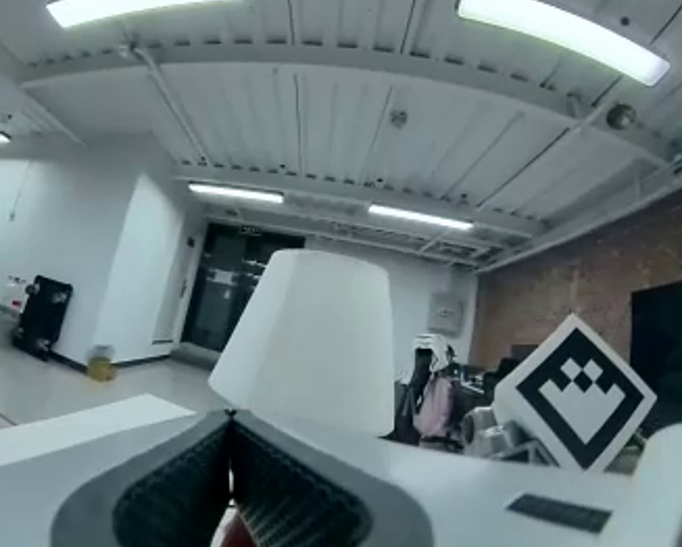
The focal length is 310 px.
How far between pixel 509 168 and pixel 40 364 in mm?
5079

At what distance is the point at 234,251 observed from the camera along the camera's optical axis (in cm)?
461.9

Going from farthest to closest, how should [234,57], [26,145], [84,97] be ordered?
[26,145]
[84,97]
[234,57]

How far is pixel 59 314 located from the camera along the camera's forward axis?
2363mm

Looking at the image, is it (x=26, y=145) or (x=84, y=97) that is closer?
(x=84, y=97)

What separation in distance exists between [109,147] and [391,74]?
3091 mm

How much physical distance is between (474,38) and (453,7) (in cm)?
27.0

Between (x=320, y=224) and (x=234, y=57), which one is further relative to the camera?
(x=320, y=224)

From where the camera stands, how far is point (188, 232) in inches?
166.18

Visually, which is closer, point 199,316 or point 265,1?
point 265,1

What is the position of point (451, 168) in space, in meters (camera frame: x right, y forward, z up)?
(1.169, 3.280, 1.050)

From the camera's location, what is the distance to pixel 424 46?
6.151ft

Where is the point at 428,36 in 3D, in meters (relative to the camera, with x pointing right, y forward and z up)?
(0.650, 1.786, 1.451)

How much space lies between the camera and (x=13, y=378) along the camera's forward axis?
1.571 metres

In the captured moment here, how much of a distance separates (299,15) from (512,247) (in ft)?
13.270

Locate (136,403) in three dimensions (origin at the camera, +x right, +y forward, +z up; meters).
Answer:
(-0.487, 0.643, -0.344)

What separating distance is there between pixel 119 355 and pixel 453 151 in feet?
13.709

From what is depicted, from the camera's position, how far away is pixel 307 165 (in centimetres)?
352.6

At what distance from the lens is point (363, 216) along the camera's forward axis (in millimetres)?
4463

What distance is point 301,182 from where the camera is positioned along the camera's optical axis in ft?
12.233

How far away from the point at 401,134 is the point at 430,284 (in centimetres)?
282.8

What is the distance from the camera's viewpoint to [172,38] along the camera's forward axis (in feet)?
5.612

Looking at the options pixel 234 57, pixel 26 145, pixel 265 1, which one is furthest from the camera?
pixel 26 145
